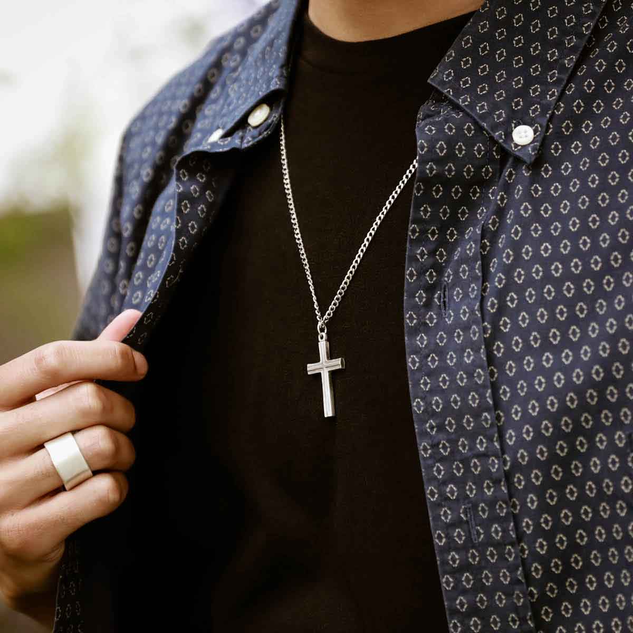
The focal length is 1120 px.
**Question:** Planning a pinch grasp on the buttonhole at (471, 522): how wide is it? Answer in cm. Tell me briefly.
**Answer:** Probably around 0.2 cm.

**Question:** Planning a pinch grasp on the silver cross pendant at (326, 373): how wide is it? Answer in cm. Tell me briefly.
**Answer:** Probably around 1.4 cm.

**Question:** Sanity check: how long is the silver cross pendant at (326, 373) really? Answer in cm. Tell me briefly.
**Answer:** Best guess, 3.4 cm.

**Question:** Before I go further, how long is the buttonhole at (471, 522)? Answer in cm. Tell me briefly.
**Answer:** I'd say 1.5 cm.

